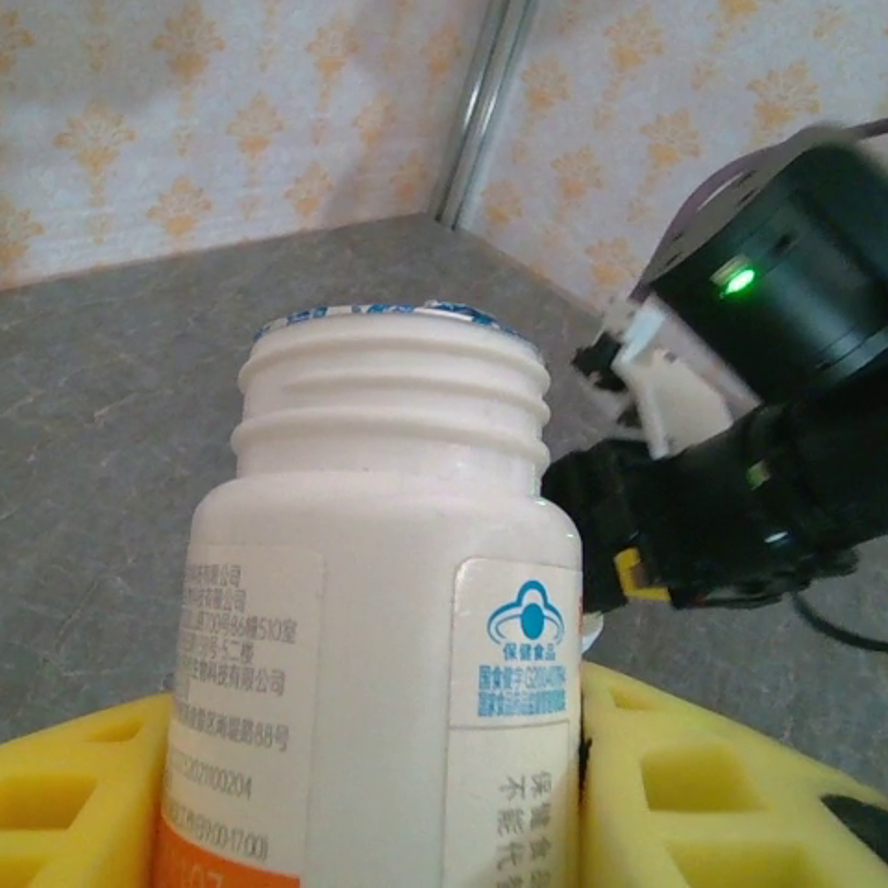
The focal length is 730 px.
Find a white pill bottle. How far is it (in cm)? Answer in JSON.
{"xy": [378, 703], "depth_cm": 6.1}
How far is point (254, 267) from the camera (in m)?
0.624
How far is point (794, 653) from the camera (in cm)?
41.9
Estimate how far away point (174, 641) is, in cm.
33.5
